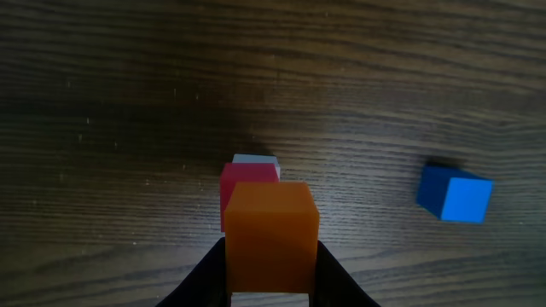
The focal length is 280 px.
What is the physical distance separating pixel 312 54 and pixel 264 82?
0.105 feet

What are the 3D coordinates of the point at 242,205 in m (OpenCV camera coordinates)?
(-0.007, 0.016, 0.084)

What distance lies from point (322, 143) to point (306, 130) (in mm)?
13

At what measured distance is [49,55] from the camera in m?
0.152

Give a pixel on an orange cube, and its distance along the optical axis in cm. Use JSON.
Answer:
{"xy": [271, 234], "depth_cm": 8.2}

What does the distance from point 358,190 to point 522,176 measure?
11.2cm

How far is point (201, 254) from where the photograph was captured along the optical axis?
181 millimetres

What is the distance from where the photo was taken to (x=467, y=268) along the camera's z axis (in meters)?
0.195

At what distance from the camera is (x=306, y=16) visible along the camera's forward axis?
156 millimetres

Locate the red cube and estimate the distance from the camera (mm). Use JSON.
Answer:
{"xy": [246, 172], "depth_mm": 128}

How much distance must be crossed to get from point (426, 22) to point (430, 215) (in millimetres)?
122

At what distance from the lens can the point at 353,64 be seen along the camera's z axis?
6.39 inches

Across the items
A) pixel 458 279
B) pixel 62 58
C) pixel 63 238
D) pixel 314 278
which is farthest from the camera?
pixel 458 279

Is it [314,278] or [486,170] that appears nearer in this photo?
[314,278]

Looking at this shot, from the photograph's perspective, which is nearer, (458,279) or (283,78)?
(283,78)

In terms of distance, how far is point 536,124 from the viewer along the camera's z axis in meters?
0.176

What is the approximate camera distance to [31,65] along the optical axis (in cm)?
15.3

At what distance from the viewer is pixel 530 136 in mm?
178

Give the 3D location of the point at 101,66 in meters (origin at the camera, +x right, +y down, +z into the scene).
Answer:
(-0.093, -0.049, 0.155)
